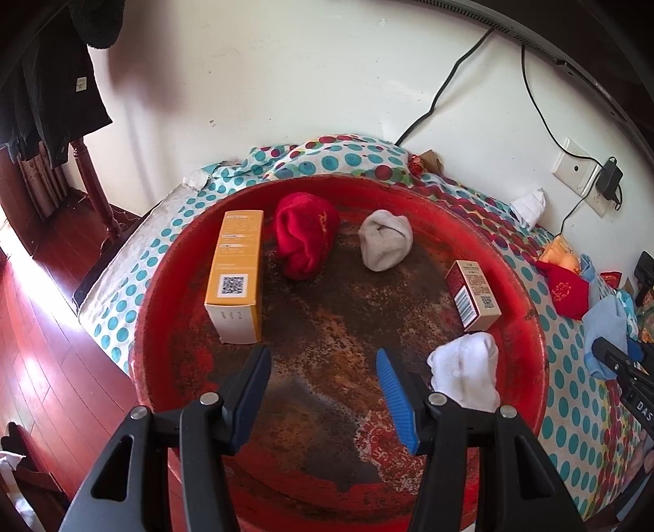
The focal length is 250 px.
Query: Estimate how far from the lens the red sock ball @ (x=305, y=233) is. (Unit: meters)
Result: around 0.162 m
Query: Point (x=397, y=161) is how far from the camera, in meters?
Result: around 0.357 m
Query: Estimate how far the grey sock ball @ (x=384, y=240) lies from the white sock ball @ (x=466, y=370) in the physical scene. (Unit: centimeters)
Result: around 12.7 cm
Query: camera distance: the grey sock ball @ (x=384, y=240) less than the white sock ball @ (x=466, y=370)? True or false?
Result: false
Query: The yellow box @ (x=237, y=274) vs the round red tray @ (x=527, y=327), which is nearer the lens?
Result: the yellow box
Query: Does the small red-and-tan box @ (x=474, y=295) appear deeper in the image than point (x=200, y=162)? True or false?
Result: false
